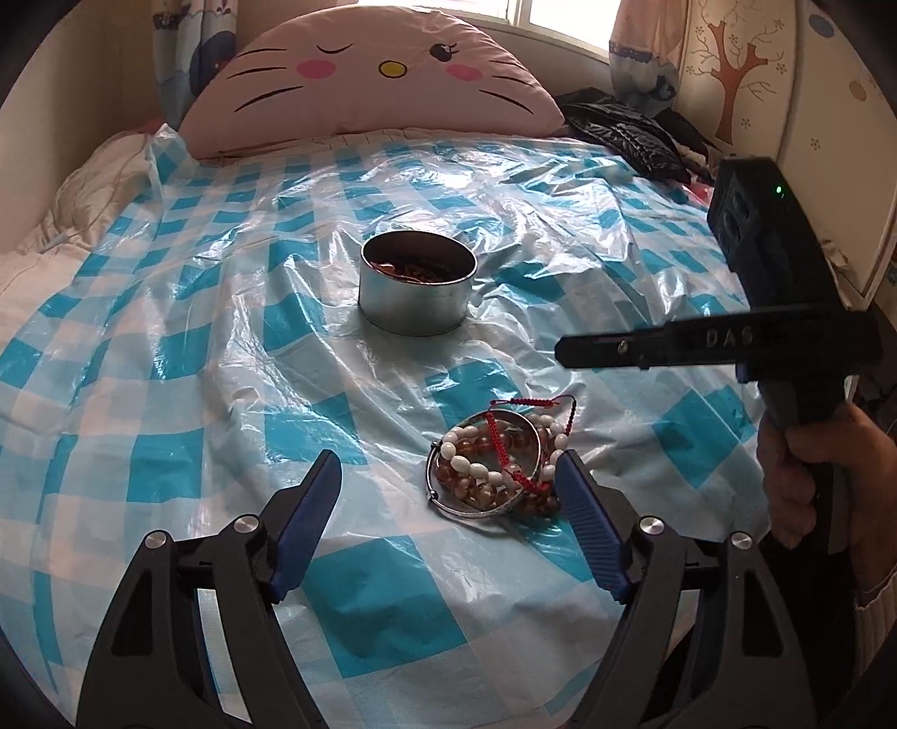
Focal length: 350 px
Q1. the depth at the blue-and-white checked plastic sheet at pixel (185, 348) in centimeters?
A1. 22.9

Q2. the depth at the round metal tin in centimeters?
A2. 24.7

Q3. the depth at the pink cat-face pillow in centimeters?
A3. 63.2

